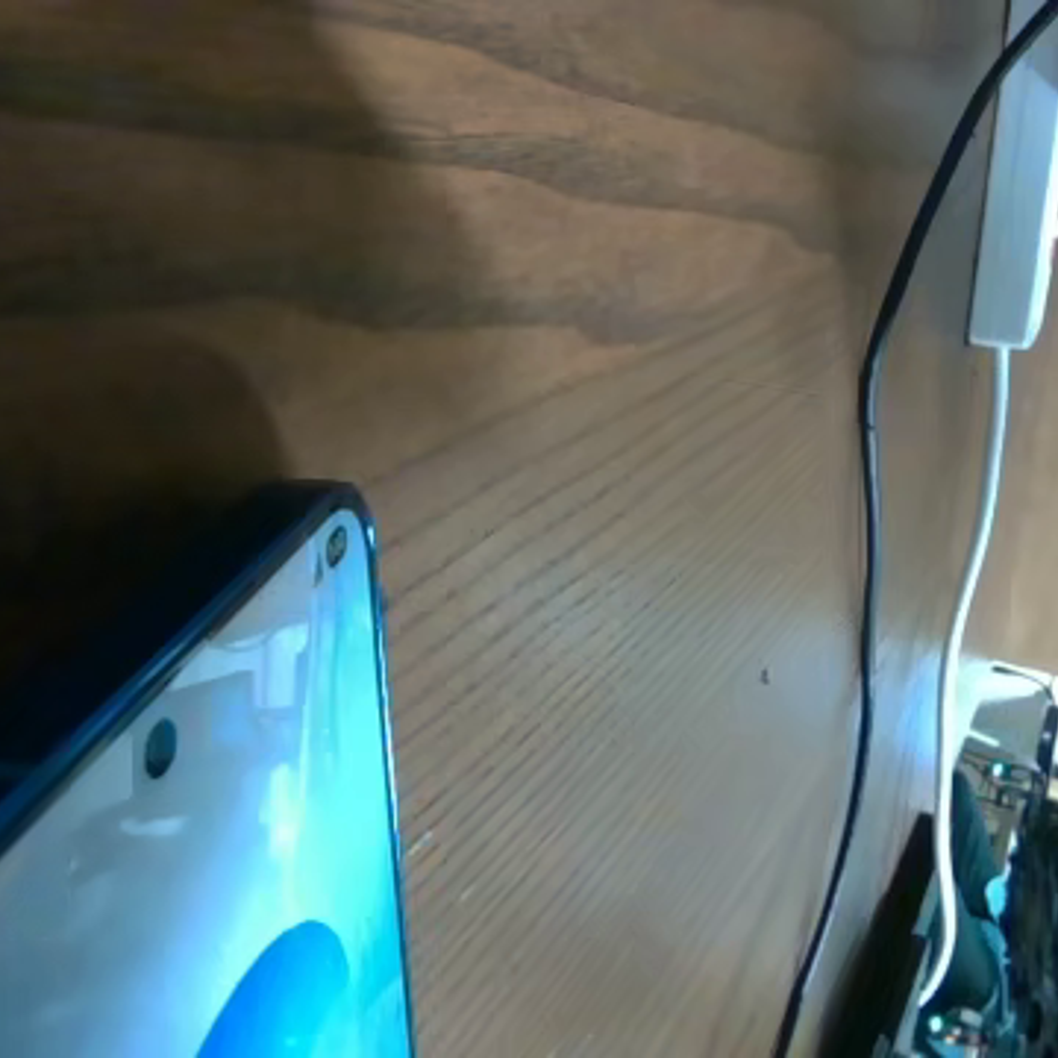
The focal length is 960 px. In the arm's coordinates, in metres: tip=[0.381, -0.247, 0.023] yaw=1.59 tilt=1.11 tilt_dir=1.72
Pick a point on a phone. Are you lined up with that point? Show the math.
Phone: pixel (160, 915)
Going straight down, the gripper lands at: (356, 771)
Error right in the image ≈ -0.039 m
Error up in the image ≈ 0.017 m (measured parallel to the ground, though from here the point appears below the landing spot)
Image right, in the arm's axes = (cos(yaw), sin(yaw)) = (cos(1.59), sin(1.59)) = (-0.019, 1.000)
Image up, in the arm's axes = (-sin(yaw), cos(yaw)) = (-1.000, -0.019)
Move = error right × image right + error up × image up = -0.039 × (-0.019, 1.000) + 0.017 × (-1.000, -0.019) = (-0.016, -0.039) m
Target = tip + move = (0.381, -0.247) + (-0.016, -0.039) = (0.365, -0.286) m
Length of the move = √((-0.016)² + (-0.039)²) = 0.042 m
Lined up (within 0.02 m)? 0.042 ≥ 0.02, so no
